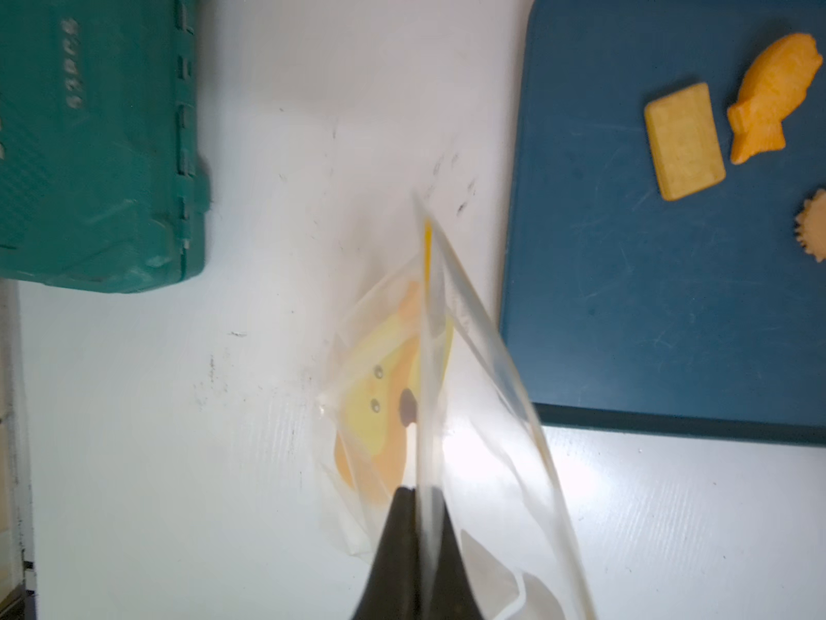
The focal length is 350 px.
Suppose the planner mirrors the frame horizontally. Which side, right or left, holds the rectangular yellow cookie at pixel column 684, row 143? left
Which way should a virtual pan shift the view, left or right, so that the rectangular yellow cookie at pixel column 684, row 143 drifts toward the edge? left
